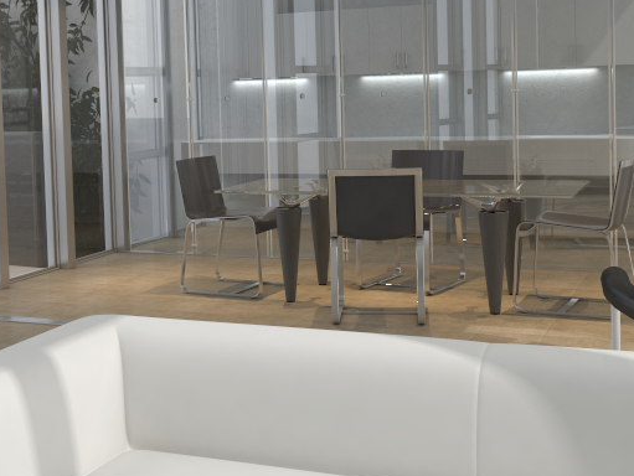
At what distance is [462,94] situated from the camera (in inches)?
331

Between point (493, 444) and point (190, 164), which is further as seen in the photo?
point (190, 164)

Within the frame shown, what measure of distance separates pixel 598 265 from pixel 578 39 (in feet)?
5.39

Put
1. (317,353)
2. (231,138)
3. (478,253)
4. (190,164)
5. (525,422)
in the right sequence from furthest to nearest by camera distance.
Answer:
(231,138) > (478,253) > (190,164) > (317,353) > (525,422)

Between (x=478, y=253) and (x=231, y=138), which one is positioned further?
(x=231, y=138)

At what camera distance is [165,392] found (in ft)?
10.5

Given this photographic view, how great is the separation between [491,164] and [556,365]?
560cm

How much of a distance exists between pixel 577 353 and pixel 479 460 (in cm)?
37

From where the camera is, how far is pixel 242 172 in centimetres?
910

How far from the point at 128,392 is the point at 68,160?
5679 mm

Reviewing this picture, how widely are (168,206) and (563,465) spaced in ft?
22.4

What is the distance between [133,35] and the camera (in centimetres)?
927

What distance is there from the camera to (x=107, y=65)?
935cm

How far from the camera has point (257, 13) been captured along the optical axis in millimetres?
8878

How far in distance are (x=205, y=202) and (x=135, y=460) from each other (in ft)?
15.8

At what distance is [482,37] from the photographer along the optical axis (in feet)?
27.2

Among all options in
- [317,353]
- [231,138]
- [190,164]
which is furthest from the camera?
[231,138]

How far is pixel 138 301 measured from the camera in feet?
24.1

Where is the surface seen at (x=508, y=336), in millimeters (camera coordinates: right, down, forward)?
(1036, 533, 6268)

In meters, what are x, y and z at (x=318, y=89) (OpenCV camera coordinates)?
(0.01, -1.18, 8.76)

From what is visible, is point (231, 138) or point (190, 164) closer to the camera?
point (190, 164)

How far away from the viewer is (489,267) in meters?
6.78

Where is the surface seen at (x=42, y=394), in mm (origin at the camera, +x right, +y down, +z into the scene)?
(-729, 419, 2912)
